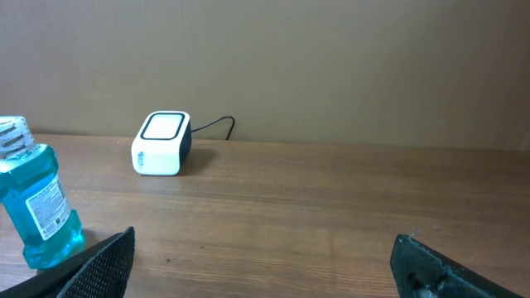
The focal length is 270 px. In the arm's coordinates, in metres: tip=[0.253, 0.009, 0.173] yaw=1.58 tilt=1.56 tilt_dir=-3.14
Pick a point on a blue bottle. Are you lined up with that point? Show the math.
Blue bottle: pixel (37, 203)
Going straight down, the gripper lands: below the image
Gap right in the image ≈ -0.238 m
Gap up in the image ≈ 0.157 m
Image right, in the arm's axes = (cos(yaw), sin(yaw)) = (cos(1.58), sin(1.58)) = (-0.009, 1.000)
Image up, in the arm's axes = (-sin(yaw), cos(yaw)) = (-1.000, -0.009)
Move = gap right * image right + gap up * image up = -0.238 * (-0.009, 1.000) + 0.157 * (-1.000, -0.009) = (-0.155, -0.239) m
New position = tip + move = (0.253, 0.009) + (-0.155, -0.239) = (0.098, -0.230) m
Distance to move = sqrt((-0.155)^2 + (-0.239)^2) = 0.285 m
Lined up (within 0.02 m)? 0.285 >= 0.02, so no
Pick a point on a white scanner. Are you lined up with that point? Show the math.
White scanner: pixel (161, 143)
Going straight down, the gripper lands: below the image
Gap right in the image ≈ -0.182 m
Gap up in the image ≈ 0.369 m
Image right, in the arm's axes = (cos(yaw), sin(yaw)) = (cos(1.58), sin(1.58)) = (-0.009, 1.000)
Image up, in the arm's axes = (-sin(yaw), cos(yaw)) = (-1.000, -0.009)
Move = gap right * image right + gap up * image up = -0.182 * (-0.009, 1.000) + 0.369 * (-1.000, -0.009) = (-0.367, -0.185) m
New position = tip + move = (0.253, 0.009) + (-0.367, -0.185) = (-0.114, -0.176) m
Distance to move = sqrt((-0.367)^2 + (-0.185)^2) = 0.411 m
Lined up (within 0.02 m)? 0.411 >= 0.02, so no
